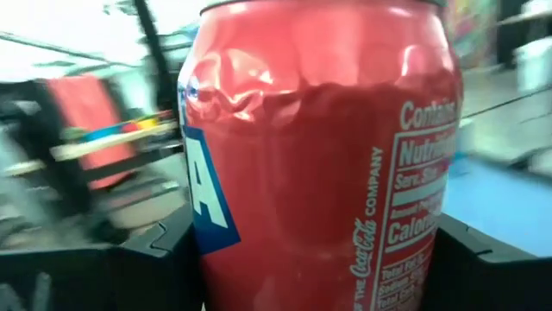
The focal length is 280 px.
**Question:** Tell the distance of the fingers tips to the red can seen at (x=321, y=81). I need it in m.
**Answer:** Roughly 0.064 m.

